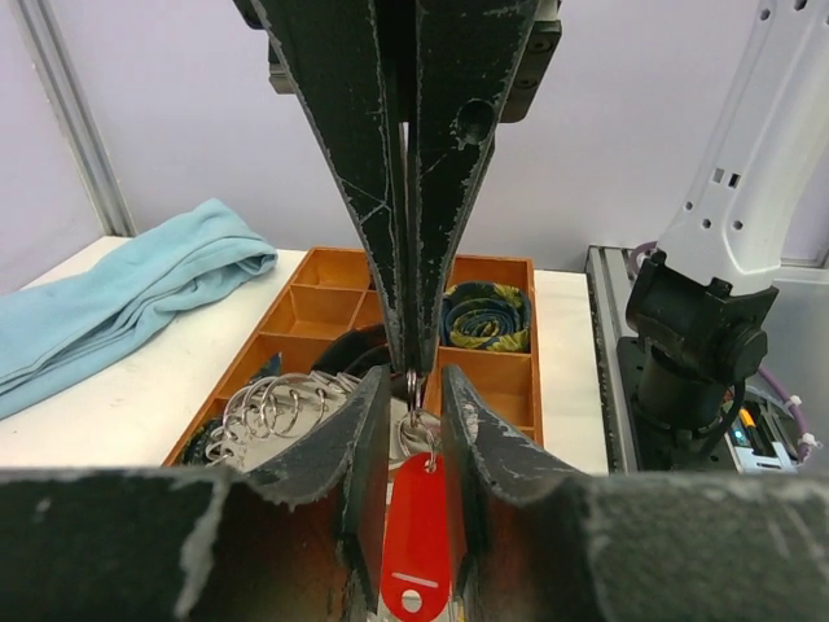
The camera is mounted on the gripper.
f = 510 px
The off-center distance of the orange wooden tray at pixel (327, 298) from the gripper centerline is 9.6 centimetres left.
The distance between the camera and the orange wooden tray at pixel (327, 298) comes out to 53.2 centimetres.
